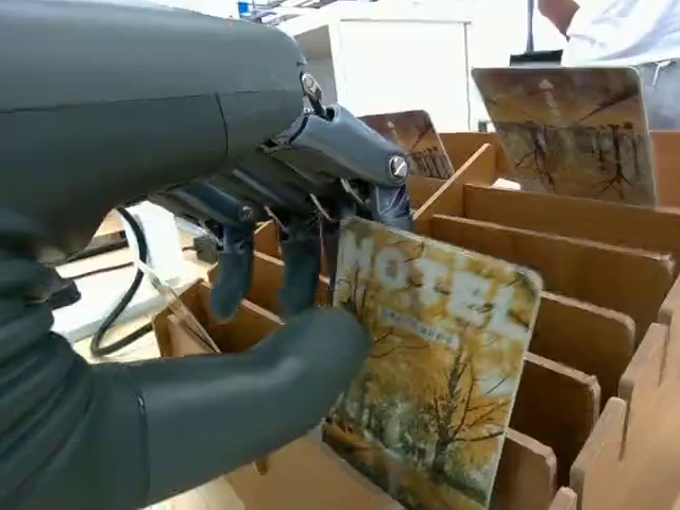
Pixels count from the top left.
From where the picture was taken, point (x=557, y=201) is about 19.5 cm away.
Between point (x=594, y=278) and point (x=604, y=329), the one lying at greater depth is point (x=594, y=278).
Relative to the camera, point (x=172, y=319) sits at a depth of 26.0 cm.
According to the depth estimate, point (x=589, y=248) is 16.4 cm from the camera.
